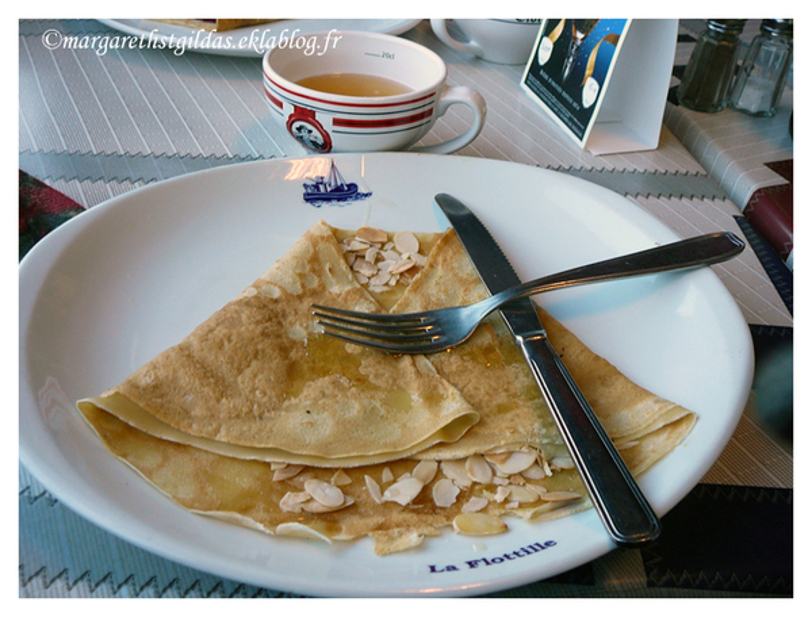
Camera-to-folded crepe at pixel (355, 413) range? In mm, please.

Around 332 millimetres

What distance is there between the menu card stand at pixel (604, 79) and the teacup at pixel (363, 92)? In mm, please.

Around 149 millimetres

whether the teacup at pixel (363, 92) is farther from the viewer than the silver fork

Yes

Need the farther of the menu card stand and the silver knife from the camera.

The menu card stand

